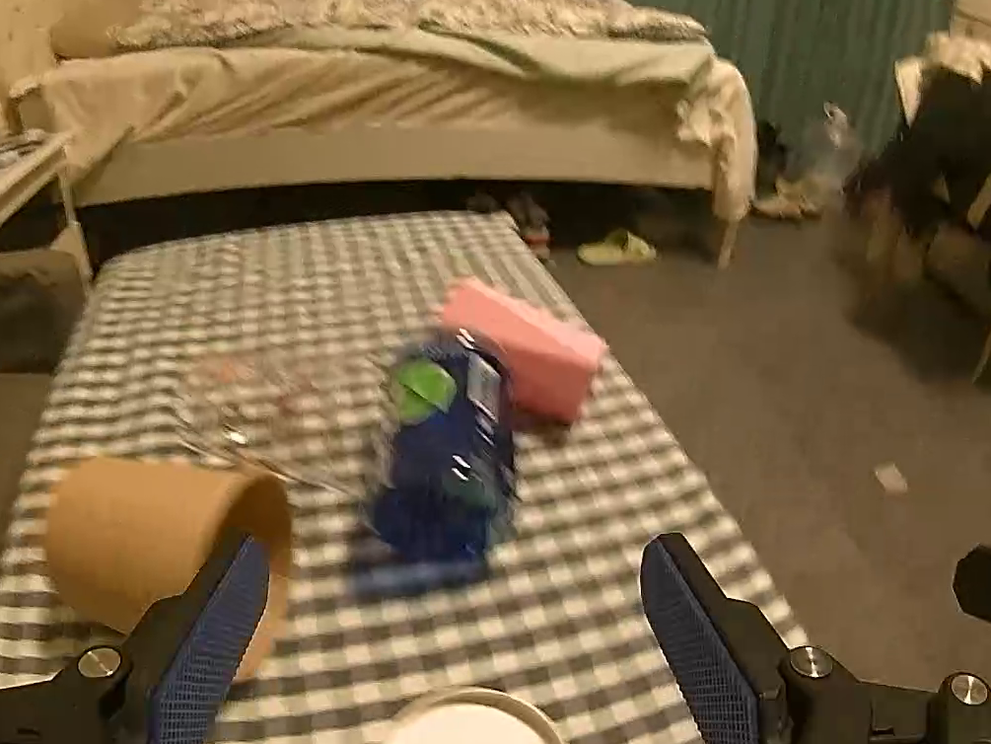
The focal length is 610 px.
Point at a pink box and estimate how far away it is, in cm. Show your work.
Location: (535, 348)
Edges: (438, 316), (590, 394)
Size in pixels = sqrt((590 - 438)**2 + (394 - 316)**2) = 171 px
Real size ~ 9.7 cm
Distance from the camera = focal length * real size / size in pixels = 610 * 9.7 / 171 = 34.6 cm
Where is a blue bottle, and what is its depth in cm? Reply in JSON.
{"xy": [447, 467], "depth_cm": 24.9}
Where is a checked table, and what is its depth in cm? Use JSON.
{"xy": [575, 615], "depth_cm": 26.0}
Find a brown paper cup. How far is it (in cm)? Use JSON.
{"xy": [151, 546], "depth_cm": 18.9}
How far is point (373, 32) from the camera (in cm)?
125.7
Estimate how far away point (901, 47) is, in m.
2.18
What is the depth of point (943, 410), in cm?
120.6
